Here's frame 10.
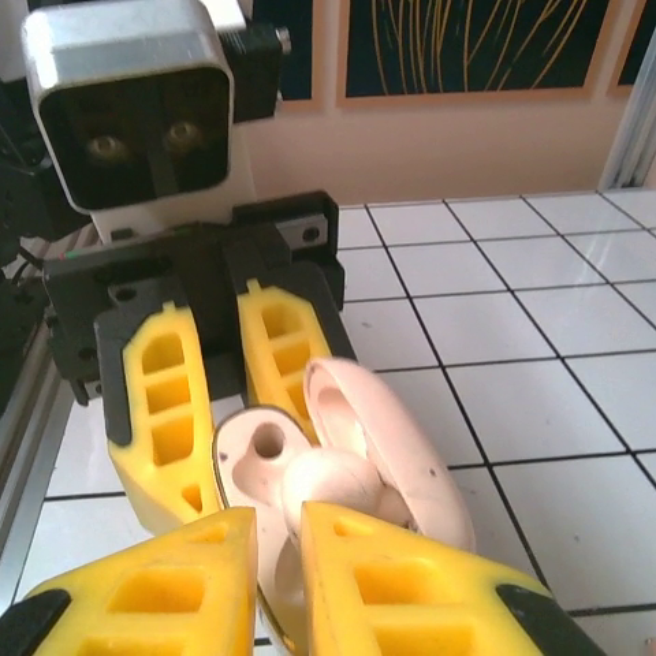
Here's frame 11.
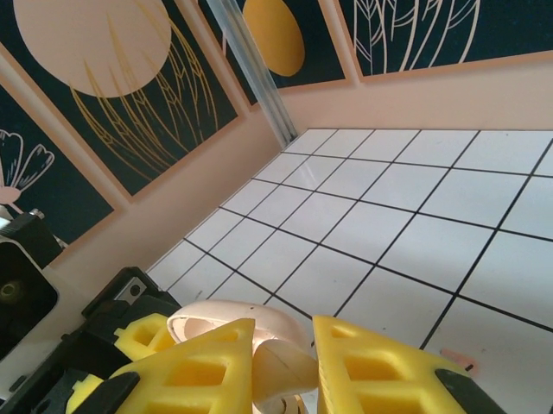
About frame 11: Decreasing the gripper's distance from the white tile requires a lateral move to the right.
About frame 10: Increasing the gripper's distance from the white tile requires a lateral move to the left.
